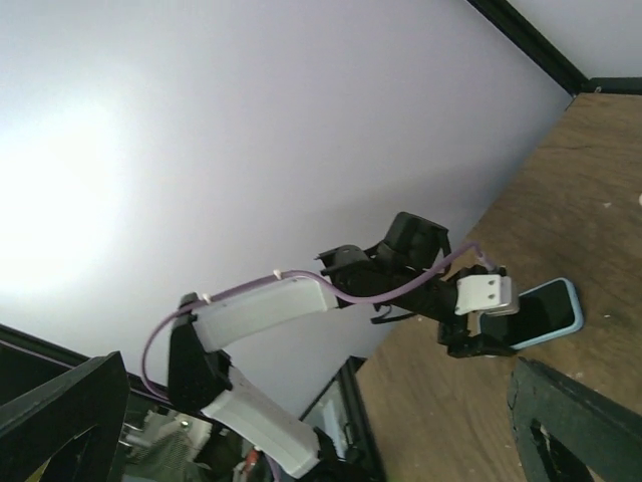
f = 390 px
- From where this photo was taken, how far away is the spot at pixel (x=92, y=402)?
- 7.8 centimeters
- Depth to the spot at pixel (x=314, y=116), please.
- 70.8 centimeters
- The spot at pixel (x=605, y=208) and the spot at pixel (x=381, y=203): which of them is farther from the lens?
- the spot at pixel (x=381, y=203)
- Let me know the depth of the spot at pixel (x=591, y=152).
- 60.1 centimeters
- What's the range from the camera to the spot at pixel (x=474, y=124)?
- 75.3 centimeters
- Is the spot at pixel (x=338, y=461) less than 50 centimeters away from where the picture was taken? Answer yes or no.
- no
